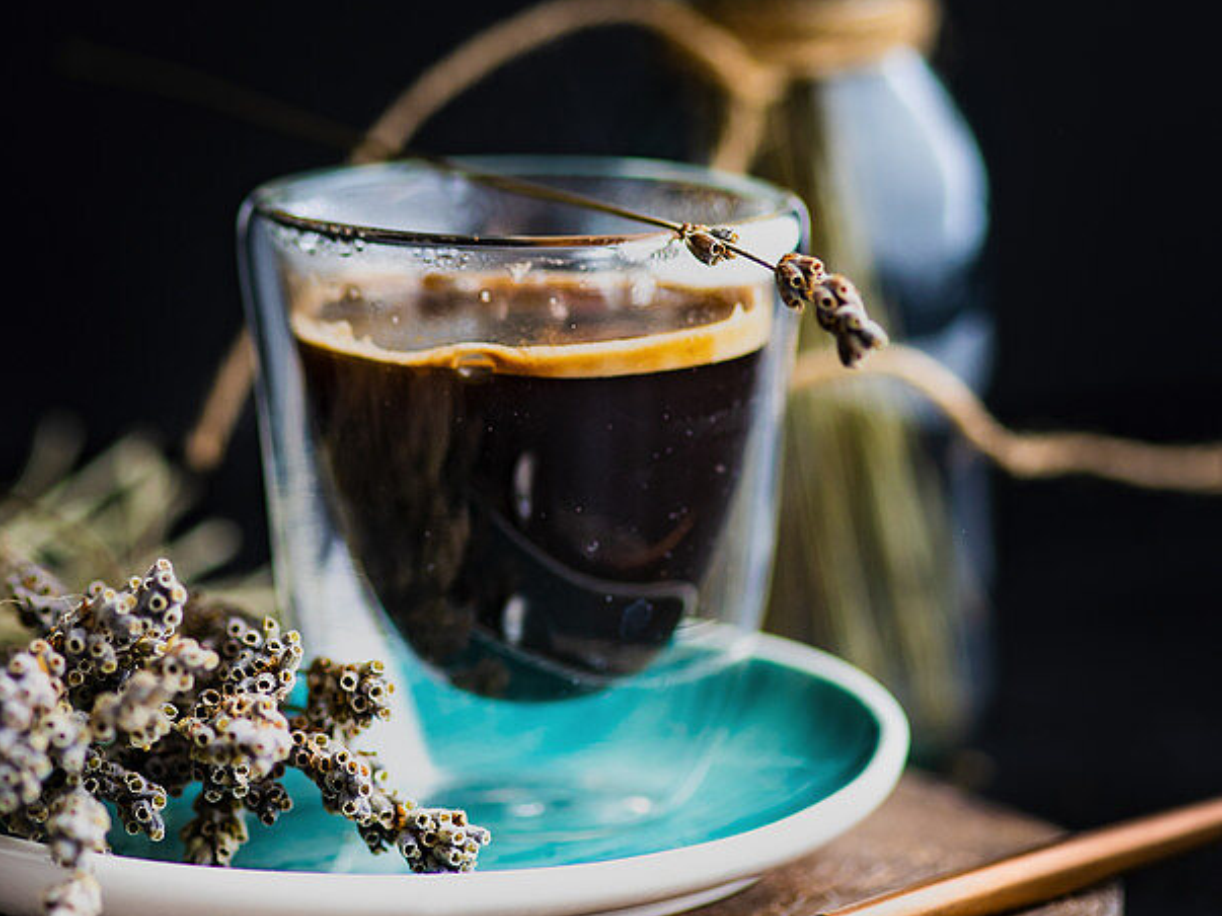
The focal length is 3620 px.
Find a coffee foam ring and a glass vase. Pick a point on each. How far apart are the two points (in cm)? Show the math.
Coffee foam ring: pixel (570, 353), depth ≈ 50.1 cm
Glass vase: pixel (927, 292), depth ≈ 63.8 cm
Gap in the image plane ≈ 6.7 cm
Depth gap = 63.8 − 50.1 = 13.7 cm
Total distance = √(gap in the image plane² + depth gap²) = √(6.7² + 13.7²) = 15.3 cm
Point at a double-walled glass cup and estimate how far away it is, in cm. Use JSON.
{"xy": [529, 465], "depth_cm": 50.4}
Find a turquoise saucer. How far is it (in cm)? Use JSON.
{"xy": [540, 860], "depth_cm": 50.3}
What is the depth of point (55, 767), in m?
0.473
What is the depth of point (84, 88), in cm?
76.9
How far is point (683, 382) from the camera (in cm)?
50.8
